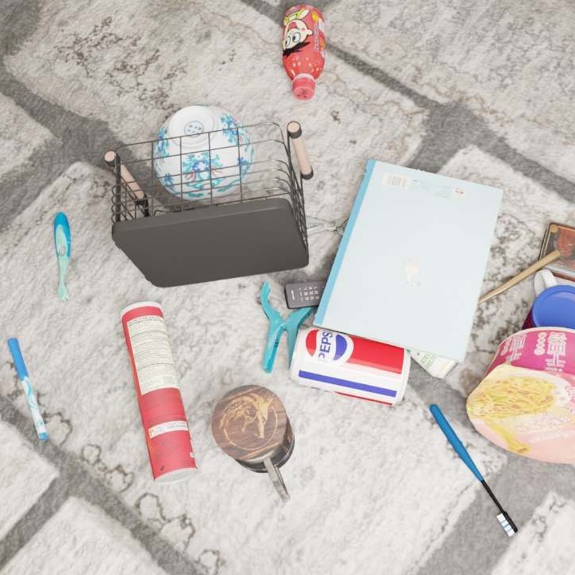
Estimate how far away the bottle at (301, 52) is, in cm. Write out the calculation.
Opposite edges: (303, 4), (303, 100)
True size across the view ~ 13.8 cm
Apparent size = 100 - 4 = 96 px
Focal length ~ 730 px
Depth = focal length * true size / apparent size = 730 * 13.8 / 96 = 104.9 cm
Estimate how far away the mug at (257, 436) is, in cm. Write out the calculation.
Opposite edges: (234, 388), (285, 501)
True size across the view ~ 13.8 cm
Apparent size = sqrt((285 - 234)**2 + (501 - 388)**2) = 124 px
Depth = focal length * true size / apparent size = 730 * 13.8 / 124 = 81.2 cm
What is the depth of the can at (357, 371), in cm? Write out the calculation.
Opposite edges: (293, 353), (408, 378)
True size across the view ~ 13.7 cm
Apparent size = sqrt((408 - 293)**2 + (378 - 353)**2) = 118 px
Depth = focal length * true size / apparent size = 730 * 13.7 / 118 = 84.8 cm
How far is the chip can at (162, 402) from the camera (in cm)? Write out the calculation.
Opposite edges: (140, 302), (176, 481)
True size across the view ~ 21.8 cm
Apparent size = sqrt((176 - 140)**2 + (481 - 302)**2) = 183 px
Depth = focal length * true size / apparent size = 730 * 21.8 / 183 = 87.0 cm
